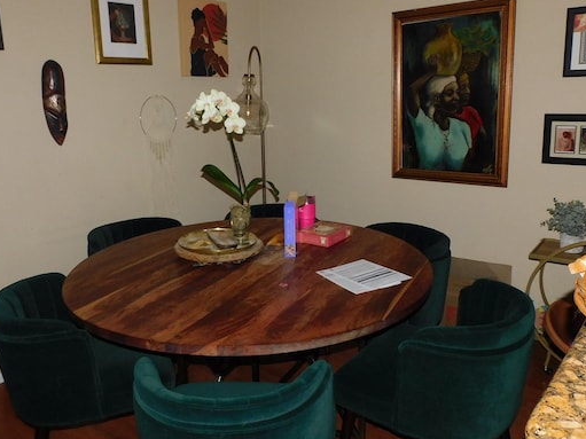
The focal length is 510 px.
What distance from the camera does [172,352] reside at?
1.49 meters

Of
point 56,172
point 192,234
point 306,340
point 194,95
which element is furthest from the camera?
point 194,95

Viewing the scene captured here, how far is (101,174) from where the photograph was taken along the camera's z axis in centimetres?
314

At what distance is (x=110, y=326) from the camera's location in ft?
5.22

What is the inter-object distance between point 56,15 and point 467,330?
2.68 meters

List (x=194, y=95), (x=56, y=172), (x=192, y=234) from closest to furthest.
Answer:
1. (x=192, y=234)
2. (x=56, y=172)
3. (x=194, y=95)

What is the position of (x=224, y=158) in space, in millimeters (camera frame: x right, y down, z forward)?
(-535, -473, 3930)

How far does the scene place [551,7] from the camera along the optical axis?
279 centimetres

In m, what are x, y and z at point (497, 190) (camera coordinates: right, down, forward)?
(1.26, -0.18, 3.18)

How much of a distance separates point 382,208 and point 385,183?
0.18 metres

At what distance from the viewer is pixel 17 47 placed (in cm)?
266

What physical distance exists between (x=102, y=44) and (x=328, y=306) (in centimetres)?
228

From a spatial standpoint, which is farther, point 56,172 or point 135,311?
point 56,172

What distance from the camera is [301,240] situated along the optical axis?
2466mm

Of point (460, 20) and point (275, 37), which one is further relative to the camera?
point (275, 37)

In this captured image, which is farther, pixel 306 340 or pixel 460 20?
pixel 460 20

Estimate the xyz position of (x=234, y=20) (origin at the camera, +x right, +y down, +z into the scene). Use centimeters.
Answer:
(-45, -153, 384)

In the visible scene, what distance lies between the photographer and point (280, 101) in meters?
4.07

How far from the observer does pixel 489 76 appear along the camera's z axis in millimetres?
3061

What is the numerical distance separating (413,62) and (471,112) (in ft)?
1.68

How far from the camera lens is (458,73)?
10.4ft

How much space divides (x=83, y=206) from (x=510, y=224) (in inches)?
103

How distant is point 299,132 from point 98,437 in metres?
2.55
